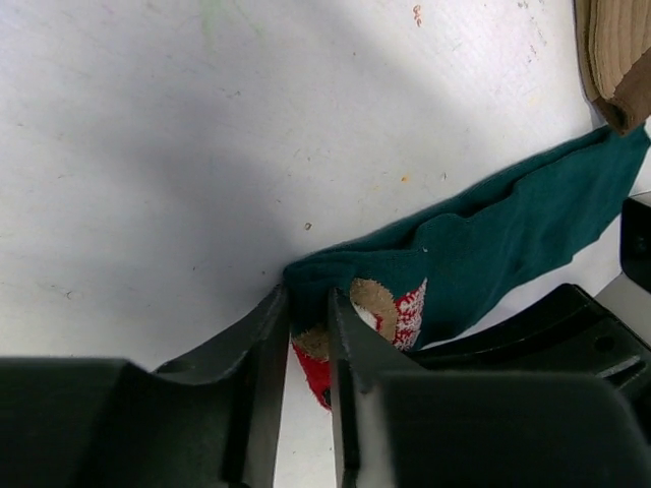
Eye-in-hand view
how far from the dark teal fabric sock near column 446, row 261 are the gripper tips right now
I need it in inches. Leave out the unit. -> 2.9
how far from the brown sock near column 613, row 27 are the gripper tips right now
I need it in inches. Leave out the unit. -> 6.3
